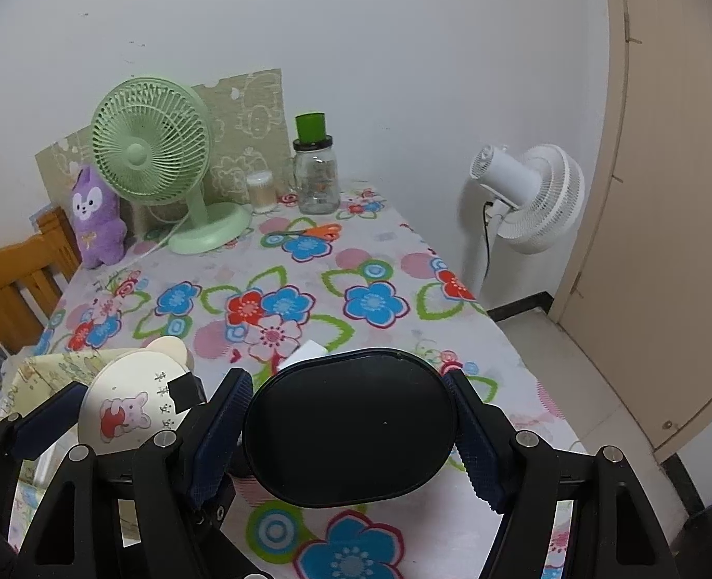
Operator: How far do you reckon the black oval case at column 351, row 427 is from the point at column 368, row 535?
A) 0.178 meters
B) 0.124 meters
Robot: A)
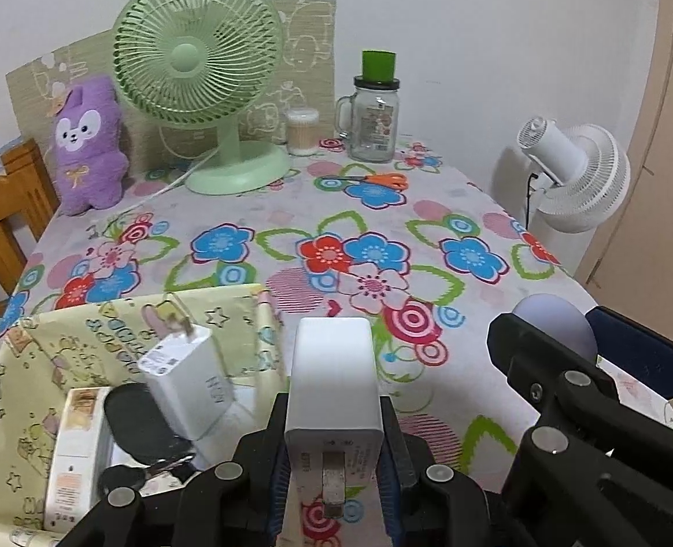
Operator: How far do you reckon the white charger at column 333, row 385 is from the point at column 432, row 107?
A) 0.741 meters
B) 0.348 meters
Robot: A)
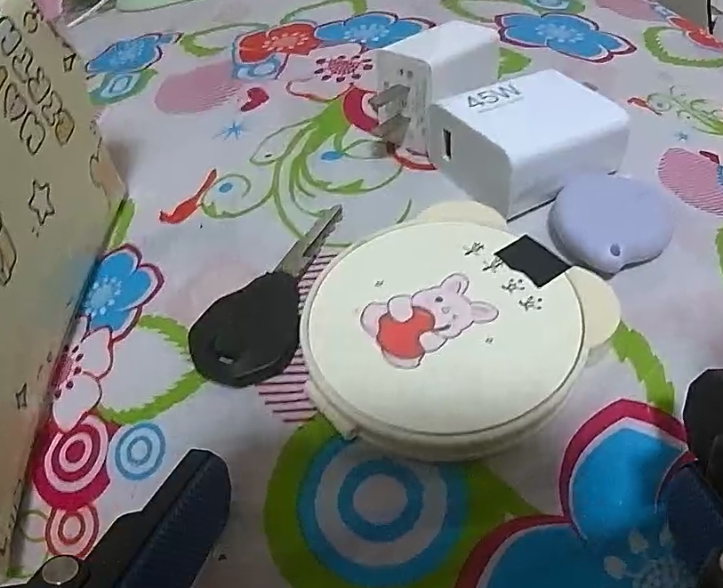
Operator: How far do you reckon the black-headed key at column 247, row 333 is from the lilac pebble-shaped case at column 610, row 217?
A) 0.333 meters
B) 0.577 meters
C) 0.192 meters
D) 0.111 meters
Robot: D)
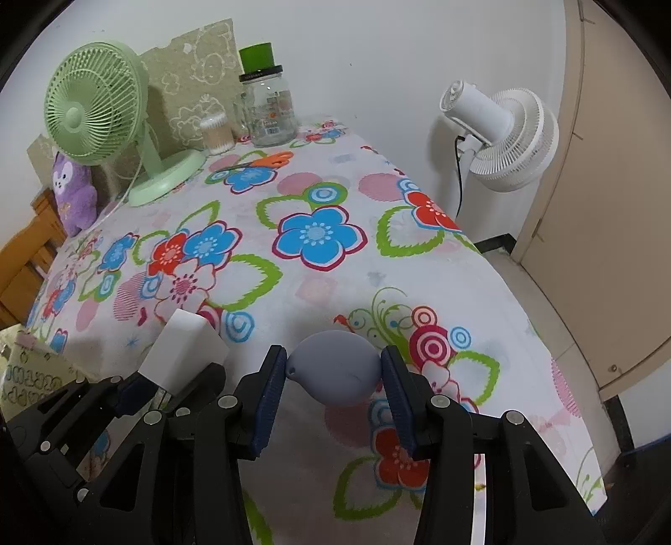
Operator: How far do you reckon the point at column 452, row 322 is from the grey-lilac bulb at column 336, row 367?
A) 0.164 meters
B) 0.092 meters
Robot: B)
